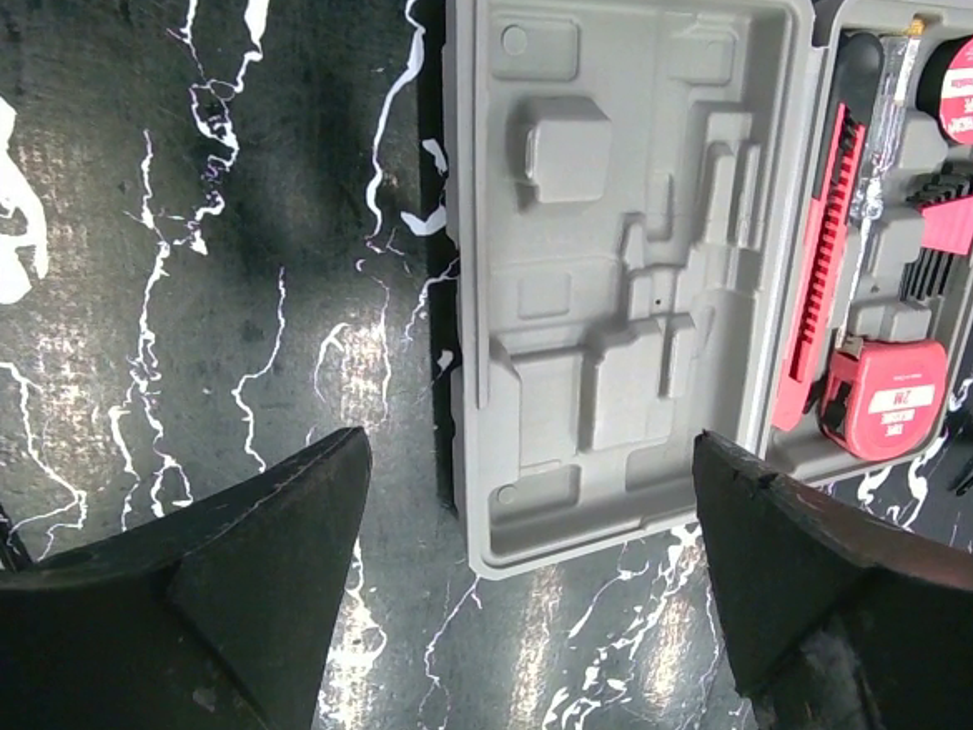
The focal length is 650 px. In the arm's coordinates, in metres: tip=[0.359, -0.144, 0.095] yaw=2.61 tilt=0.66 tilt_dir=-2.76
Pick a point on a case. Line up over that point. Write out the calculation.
Case: at (637, 100)
Going straight down, the gripper lands at: (424, 337)
Gap right in the picture ≈ 0.072 m
Gap up in the picture ≈ 0.076 m
Picture right, in the arm's axes = (cos(yaw), sin(yaw)) = (cos(2.61), sin(2.61)) = (-0.862, 0.507)
Picture up, in the arm's axes = (-sin(yaw), cos(yaw)) = (-0.507, -0.862)
Move = gap right × picture right + gap up × picture up = 0.072 × (-0.862, 0.507) + 0.076 × (-0.507, -0.862) = (-0.101, -0.029) m
Goal = tip + move = (0.359, -0.144) + (-0.101, -0.029) = (0.258, -0.173) m
Distance to move = √((-0.101)² + (-0.029)²) = 0.105 m
Lined up before moving (within 0.02 m)? 0.105 ≥ 0.02, so no
